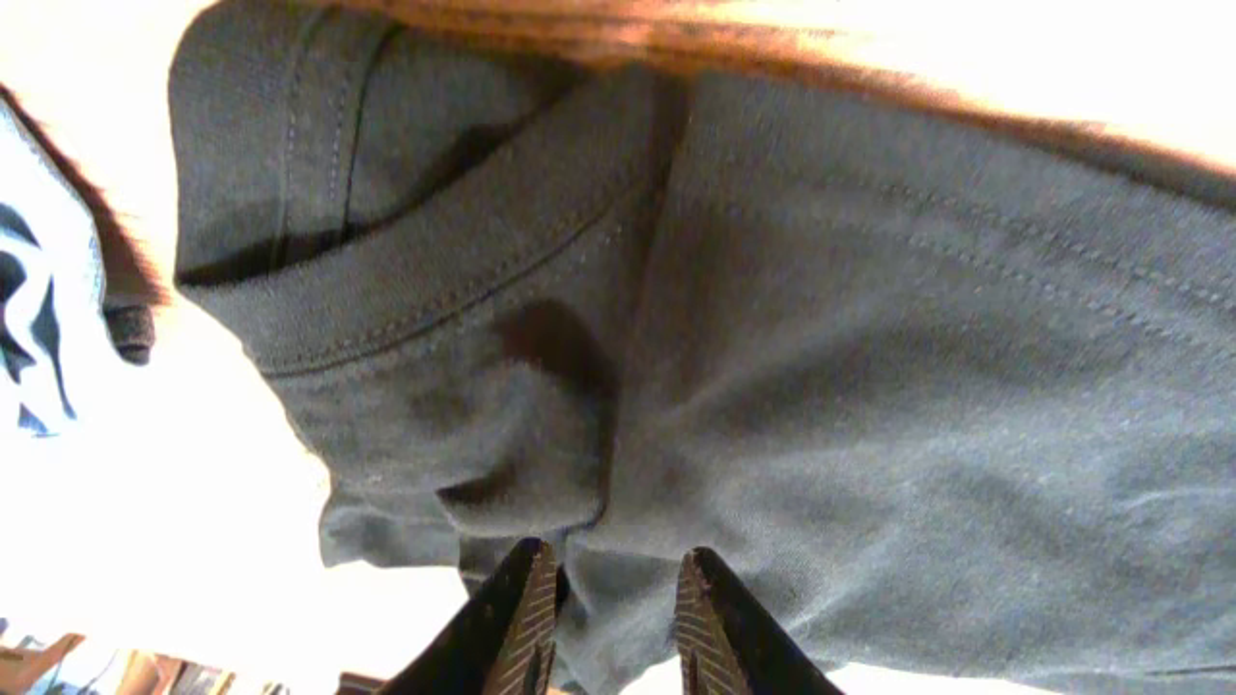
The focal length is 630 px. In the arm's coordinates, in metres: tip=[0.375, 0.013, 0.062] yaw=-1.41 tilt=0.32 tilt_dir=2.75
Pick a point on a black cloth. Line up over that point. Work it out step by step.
Black cloth: pixel (649, 315)
Where the gripper would land: (661, 339)
Offset right in the image ≈ -0.003 m
Offset up in the image ≈ 0.005 m
Image right, in the arm's axes = (cos(yaw), sin(yaw)) = (cos(-1.41), sin(-1.41)) = (0.160, -0.987)
Image up, in the arm's axes = (-sin(yaw), cos(yaw)) = (0.987, 0.160)
Move = offset right · image right + offset up · image up = -0.003 · (0.160, -0.987) + 0.005 · (0.987, 0.160) = (0.004, 0.004) m
Goal = tip + move = (0.375, 0.013) + (0.004, 0.004) = (0.379, 0.017) m
Length of the move = √(0.004² + 0.004²) = 0.006 m
Lined up before moving (within 0.02 m)? 0.006 < 0.02, so yes
